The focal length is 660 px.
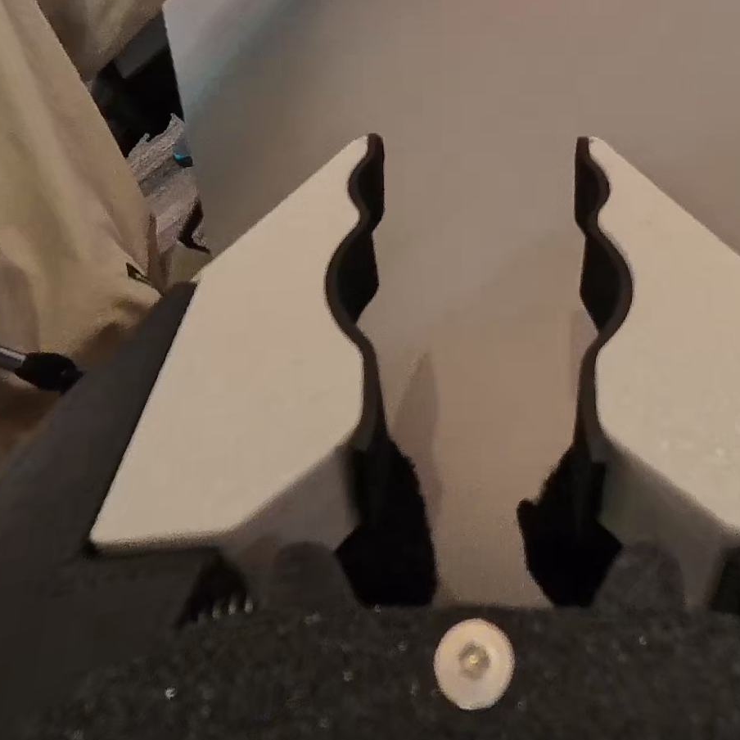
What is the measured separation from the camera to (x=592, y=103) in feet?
0.760

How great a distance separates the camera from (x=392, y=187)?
282mm

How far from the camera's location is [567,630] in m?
0.056

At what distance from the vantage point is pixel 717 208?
181mm

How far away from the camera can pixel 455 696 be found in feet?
0.188

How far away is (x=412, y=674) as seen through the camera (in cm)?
5.6

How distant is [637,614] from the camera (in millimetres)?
56

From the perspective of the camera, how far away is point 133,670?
2.37 inches

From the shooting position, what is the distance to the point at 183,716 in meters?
0.057
